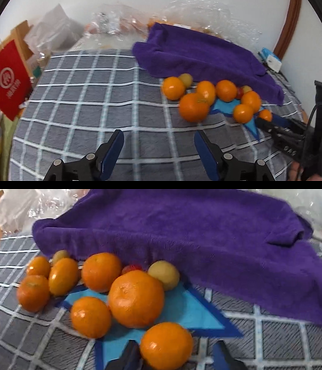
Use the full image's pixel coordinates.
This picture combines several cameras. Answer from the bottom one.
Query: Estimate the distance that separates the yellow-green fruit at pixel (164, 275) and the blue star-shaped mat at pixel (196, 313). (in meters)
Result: 0.04 m
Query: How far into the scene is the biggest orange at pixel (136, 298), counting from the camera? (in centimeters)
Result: 12 cm
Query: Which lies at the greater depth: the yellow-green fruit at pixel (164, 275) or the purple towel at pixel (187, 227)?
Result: The purple towel
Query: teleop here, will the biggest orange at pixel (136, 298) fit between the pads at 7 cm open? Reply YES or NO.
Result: YES
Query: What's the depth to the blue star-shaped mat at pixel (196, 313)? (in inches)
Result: 6 in
